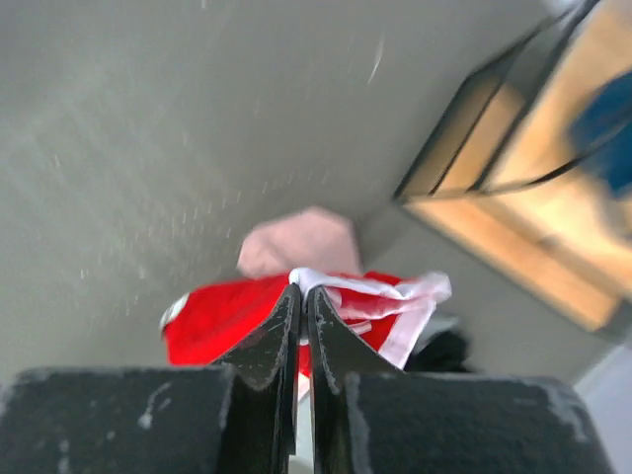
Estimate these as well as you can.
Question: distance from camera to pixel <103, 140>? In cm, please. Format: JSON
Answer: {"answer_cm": 36.9}

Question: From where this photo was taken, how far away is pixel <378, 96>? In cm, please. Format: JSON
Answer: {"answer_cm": 40.1}

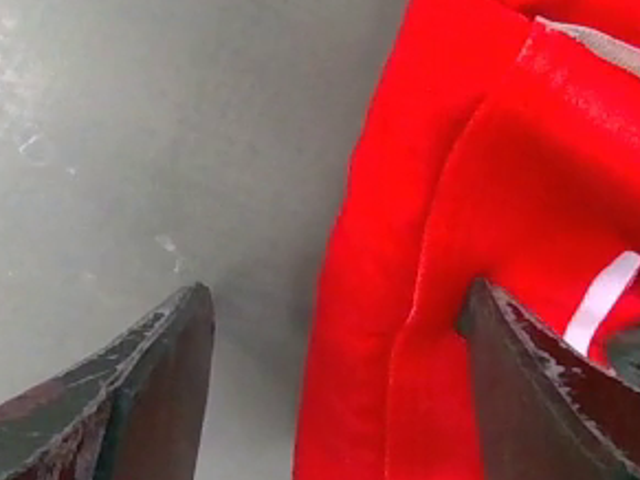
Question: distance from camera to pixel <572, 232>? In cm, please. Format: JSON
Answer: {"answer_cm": 13.9}

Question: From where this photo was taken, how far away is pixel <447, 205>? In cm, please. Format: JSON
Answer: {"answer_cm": 13.5}

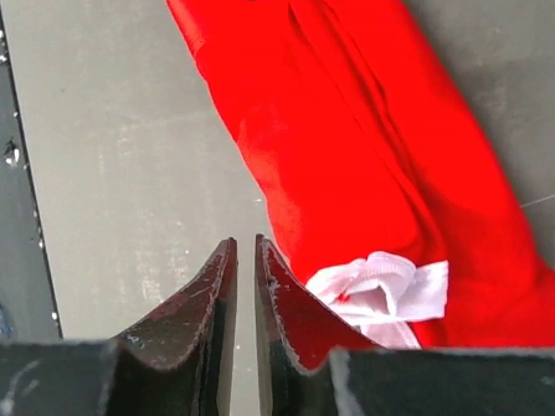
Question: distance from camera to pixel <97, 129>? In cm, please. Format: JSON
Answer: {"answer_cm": 29.6}

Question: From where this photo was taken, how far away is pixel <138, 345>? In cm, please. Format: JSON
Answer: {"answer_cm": 7.3}

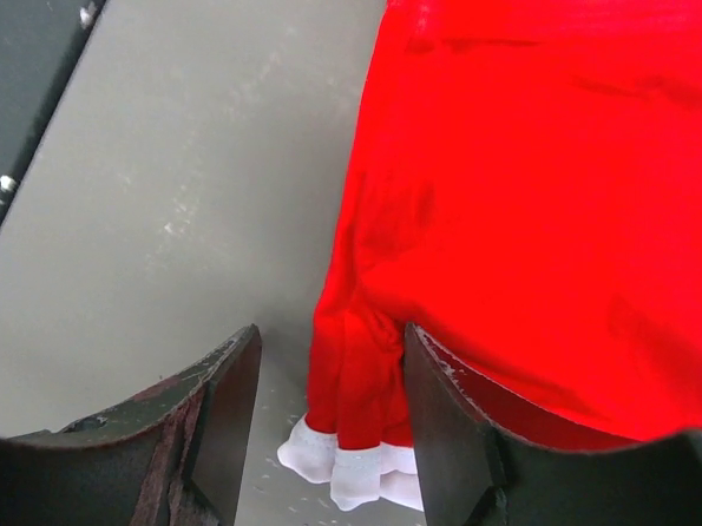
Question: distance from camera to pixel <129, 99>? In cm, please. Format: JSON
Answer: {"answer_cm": 13.2}

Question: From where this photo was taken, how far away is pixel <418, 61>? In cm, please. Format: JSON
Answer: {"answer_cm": 13.1}

